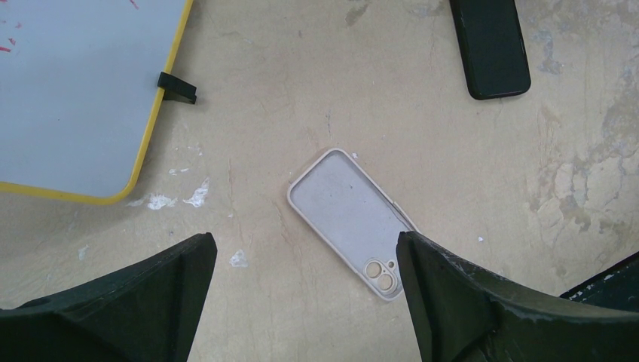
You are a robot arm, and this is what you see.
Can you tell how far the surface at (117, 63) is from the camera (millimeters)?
around 245mm
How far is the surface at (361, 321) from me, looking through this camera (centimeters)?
around 31.7cm
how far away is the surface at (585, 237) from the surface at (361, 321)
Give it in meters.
around 0.283m
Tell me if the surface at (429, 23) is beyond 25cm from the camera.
yes
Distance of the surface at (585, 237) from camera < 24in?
yes
